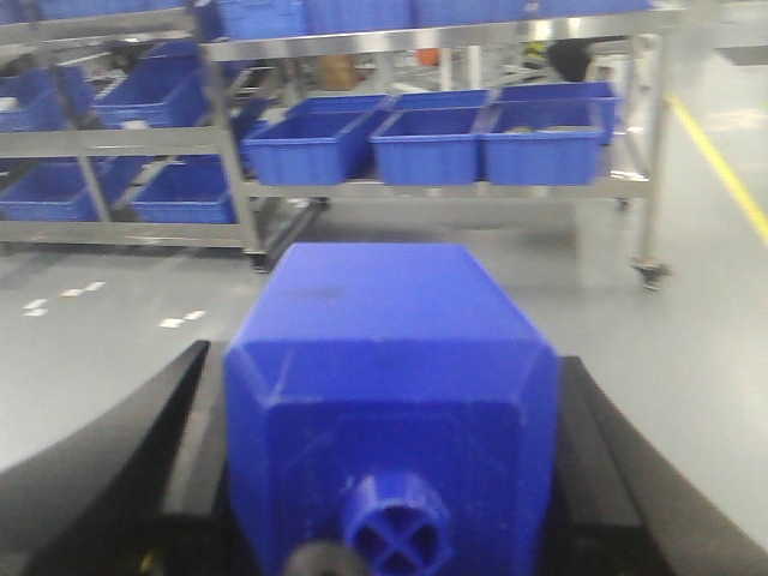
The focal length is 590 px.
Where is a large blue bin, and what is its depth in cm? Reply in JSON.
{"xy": [393, 396], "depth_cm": 7.6}
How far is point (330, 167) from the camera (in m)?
2.026
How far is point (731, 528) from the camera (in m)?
0.070
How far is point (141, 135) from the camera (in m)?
2.274
